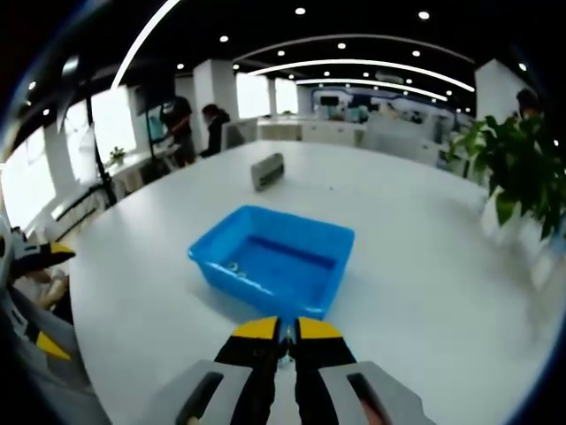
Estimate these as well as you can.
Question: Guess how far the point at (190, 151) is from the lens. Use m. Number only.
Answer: 2.207

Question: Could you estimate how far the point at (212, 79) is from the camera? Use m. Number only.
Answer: 2.684

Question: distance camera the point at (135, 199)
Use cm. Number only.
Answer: 49.9

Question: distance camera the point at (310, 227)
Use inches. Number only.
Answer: 9.5

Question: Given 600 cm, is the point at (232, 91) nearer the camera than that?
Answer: yes

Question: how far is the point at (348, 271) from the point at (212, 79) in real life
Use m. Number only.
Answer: 4.154

